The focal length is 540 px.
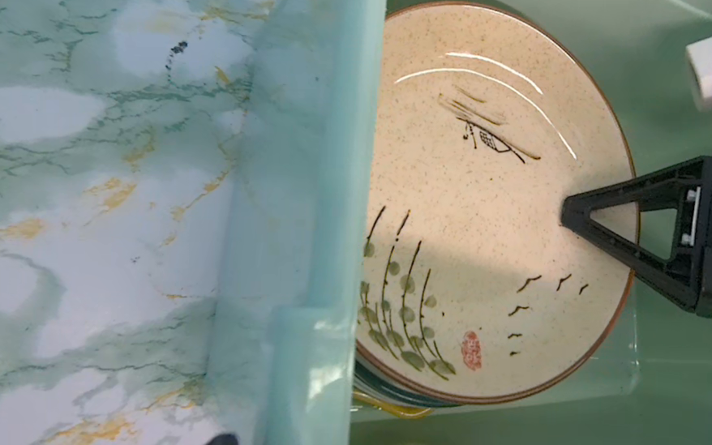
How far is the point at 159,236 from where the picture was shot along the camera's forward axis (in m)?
0.286

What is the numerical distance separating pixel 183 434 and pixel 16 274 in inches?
3.59

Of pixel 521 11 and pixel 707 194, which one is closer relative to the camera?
pixel 707 194

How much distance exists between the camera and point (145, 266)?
0.927ft

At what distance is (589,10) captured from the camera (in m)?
0.276

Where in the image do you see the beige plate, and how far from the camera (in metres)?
(481,221), 0.271 metres

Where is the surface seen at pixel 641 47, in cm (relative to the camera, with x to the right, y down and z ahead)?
(17.9, -10.3, 30.3)

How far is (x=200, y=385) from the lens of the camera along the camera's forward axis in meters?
0.287

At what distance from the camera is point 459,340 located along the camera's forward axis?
10.30 inches

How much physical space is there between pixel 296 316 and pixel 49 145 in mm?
206

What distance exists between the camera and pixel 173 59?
29.5 centimetres

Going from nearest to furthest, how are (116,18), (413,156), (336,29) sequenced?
(336,29) < (413,156) < (116,18)

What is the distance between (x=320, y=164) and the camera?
0.115 meters

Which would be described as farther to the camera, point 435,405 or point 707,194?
point 435,405

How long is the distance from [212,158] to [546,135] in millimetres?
171

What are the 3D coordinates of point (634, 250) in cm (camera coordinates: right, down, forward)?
(13.9, 1.4, 25.1)

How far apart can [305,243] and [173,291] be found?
0.182m

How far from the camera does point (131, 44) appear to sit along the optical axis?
289mm
